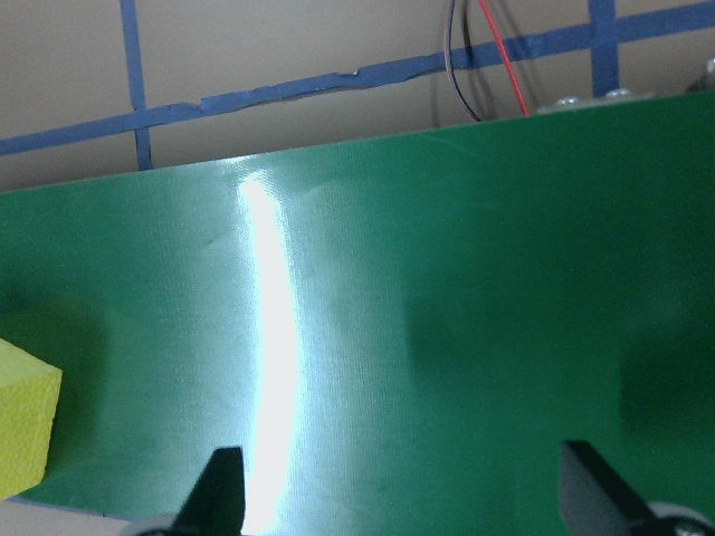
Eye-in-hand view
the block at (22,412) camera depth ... 225 mm
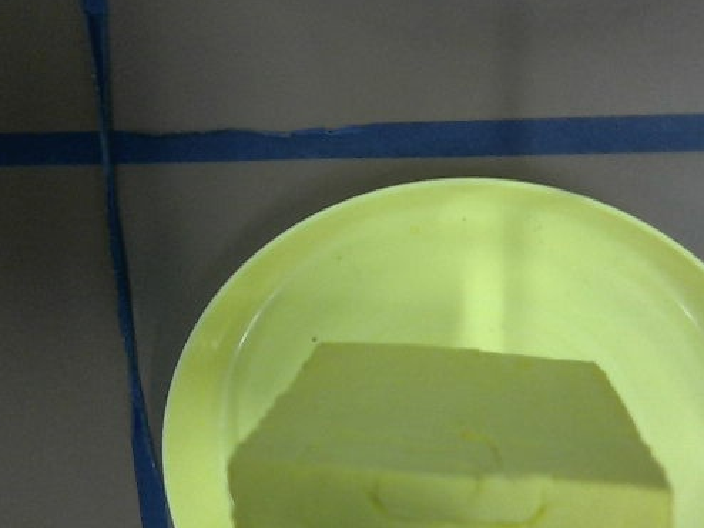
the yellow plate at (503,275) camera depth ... 209 mm
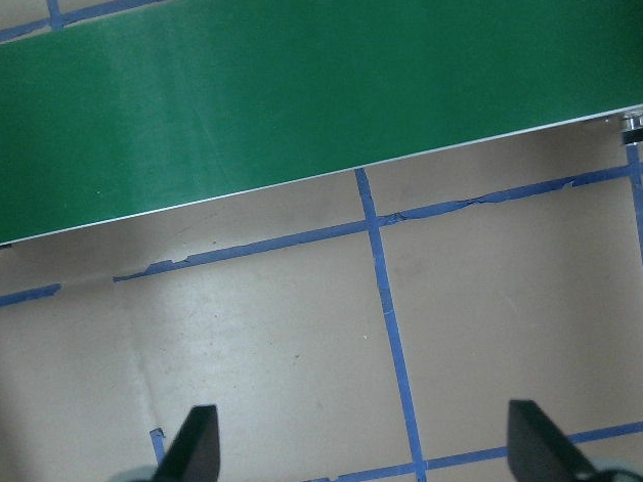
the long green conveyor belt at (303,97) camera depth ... 358 mm
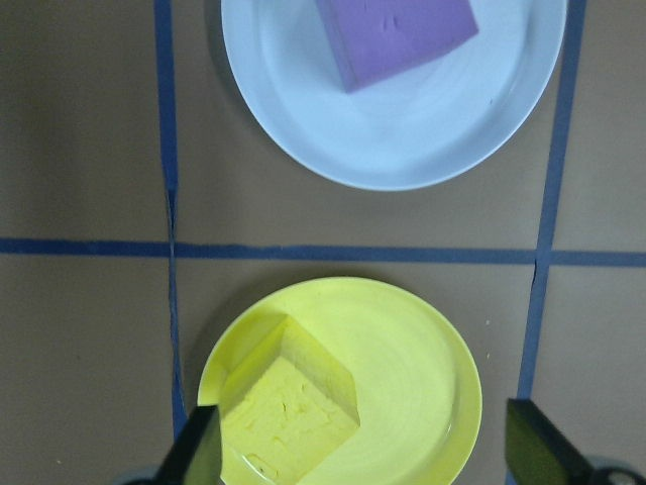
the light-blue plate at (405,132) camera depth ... 302 mm
